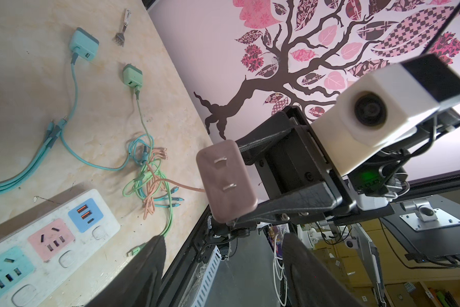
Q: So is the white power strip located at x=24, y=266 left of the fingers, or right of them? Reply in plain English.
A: With the gripper as reference, the white power strip located at x=24, y=266 sits to the left.
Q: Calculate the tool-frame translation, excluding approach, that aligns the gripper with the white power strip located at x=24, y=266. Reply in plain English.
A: The in-plane displacement from the gripper axis to the white power strip located at x=24, y=266 amounts to 21.7 cm to the left and 10.8 cm down.
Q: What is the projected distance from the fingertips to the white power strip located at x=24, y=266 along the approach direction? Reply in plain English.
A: Along the gripper's pointing direction, the white power strip located at x=24, y=266 lies ahead of the fingertips by 5.5 cm.
